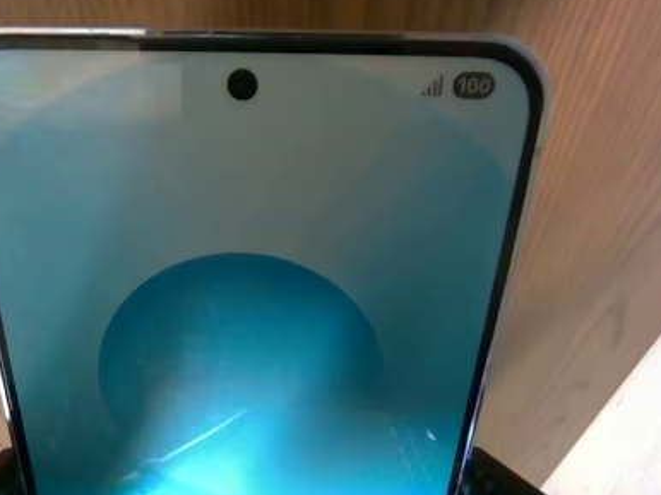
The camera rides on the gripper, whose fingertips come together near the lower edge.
### How should the TCP move vertically in its camera image, up or down, to point straight at the phone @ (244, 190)?
Up.

### The phone — depth?
7.1 cm.

